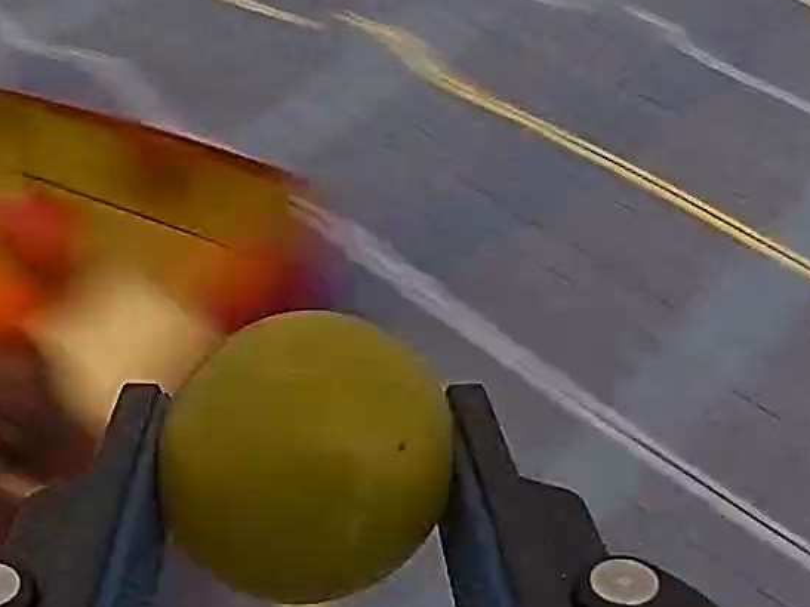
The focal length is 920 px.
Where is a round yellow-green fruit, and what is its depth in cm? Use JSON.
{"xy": [310, 437], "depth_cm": 9.6}
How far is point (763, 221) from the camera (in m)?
0.330
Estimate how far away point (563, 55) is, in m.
0.434
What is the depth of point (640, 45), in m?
0.438
